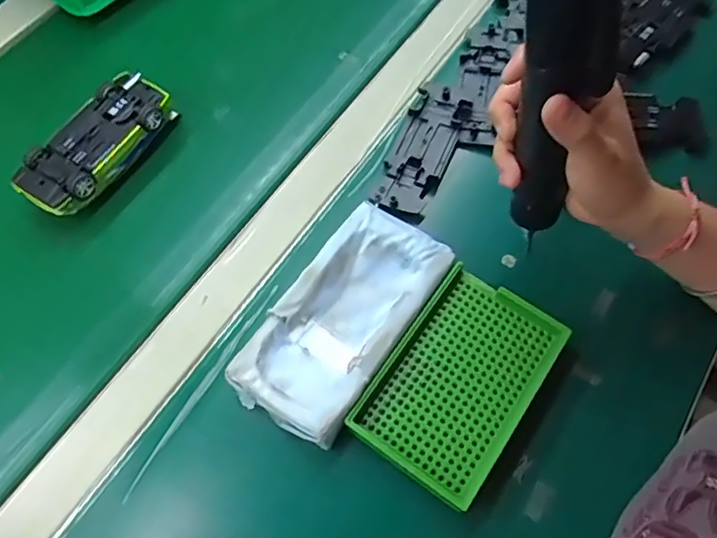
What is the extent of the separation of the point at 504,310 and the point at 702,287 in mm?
131

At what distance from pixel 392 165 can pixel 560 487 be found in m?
0.264

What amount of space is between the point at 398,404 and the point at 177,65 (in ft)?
1.552

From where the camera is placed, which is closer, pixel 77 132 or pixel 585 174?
pixel 585 174

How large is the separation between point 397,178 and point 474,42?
0.532 feet

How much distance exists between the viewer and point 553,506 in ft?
1.144

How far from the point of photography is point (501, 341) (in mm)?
383

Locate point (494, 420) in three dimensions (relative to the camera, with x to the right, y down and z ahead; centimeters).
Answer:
(8.9, 9.8, 36.2)

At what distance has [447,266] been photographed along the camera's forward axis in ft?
1.280

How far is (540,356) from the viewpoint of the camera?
0.378m

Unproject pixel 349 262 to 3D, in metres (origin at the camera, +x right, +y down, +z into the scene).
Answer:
(-0.006, -0.005, 0.402)

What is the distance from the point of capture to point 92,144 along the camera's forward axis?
0.439m

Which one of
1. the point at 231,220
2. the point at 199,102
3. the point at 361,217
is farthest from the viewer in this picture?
the point at 199,102

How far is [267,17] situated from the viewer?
0.578 m

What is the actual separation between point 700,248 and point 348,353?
0.236m

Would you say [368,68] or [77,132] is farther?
[368,68]

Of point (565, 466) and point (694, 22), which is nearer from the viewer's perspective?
point (565, 466)

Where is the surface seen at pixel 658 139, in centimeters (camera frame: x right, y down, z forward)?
(24.5, -10.5, 44.8)

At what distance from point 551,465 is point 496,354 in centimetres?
7.9

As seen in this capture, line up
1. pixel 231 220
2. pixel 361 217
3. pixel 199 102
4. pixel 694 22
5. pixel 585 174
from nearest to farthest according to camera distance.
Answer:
pixel 585 174, pixel 361 217, pixel 231 220, pixel 694 22, pixel 199 102

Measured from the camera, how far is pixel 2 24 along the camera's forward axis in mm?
530

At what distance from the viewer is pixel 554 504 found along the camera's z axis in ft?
1.147

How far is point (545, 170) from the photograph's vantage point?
0.336m
